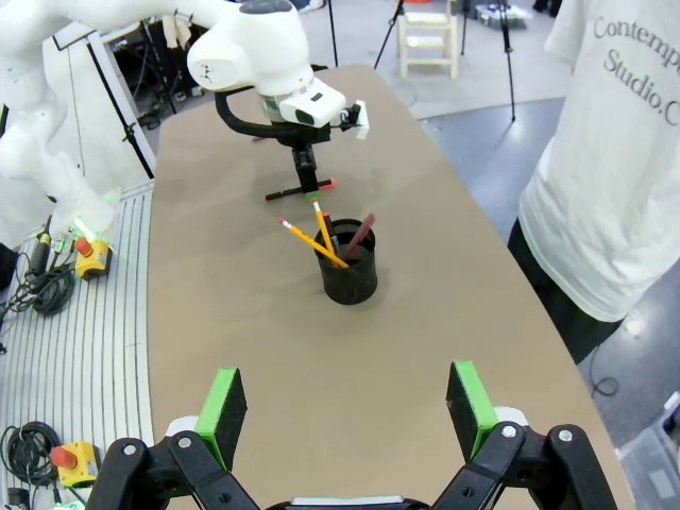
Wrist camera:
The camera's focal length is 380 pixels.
(1) Depth reading at the spot at column 343, row 371?
Solution: 0.511 metres.
(2) What's the distance between the spot at column 208, row 185 and the spot at column 74, row 341?
Solution: 0.483 metres.
(3) Tell me the distance from the camera to the spot at column 164, row 172.
Solution: 0.810 metres.
